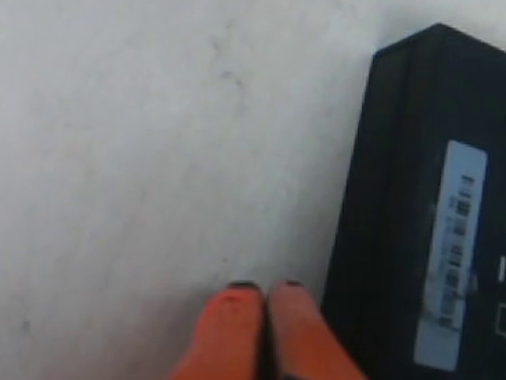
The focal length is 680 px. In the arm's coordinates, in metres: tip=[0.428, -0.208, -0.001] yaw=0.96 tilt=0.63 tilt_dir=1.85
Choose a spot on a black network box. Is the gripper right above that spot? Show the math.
Black network box: at (472, 290)
Where the gripper would land: (246, 325)
Gap right in the picture ≈ 0.033 m
Gap up in the picture ≈ 0.007 m
Picture right, in the arm's axes = (cos(yaw), sin(yaw)) = (cos(0.96), sin(0.96)) = (0.574, 0.819)
Picture up, in the arm's axes = (-sin(yaw), cos(yaw)) = (-0.819, 0.574)
Move = gap right · picture right + gap up · picture up = 0.033 · (0.574, 0.819) + 0.007 · (-0.819, 0.574) = (0.013, 0.031) m
Target = tip + move = (0.428, -0.208) + (0.013, 0.031) = (0.441, -0.177) m
Length of the move = √(0.013² + 0.031²) = 0.034 m
Lined up (within 0.02 m)? 0.034 ≥ 0.02, so no
